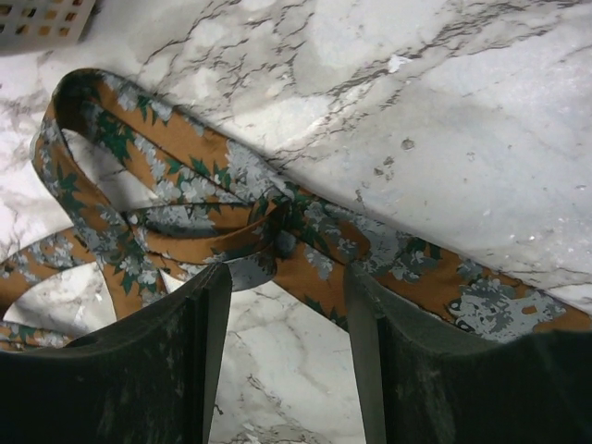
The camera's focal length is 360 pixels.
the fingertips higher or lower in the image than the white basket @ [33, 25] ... lower
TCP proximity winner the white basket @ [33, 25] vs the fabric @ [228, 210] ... the fabric
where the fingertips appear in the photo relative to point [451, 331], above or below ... above
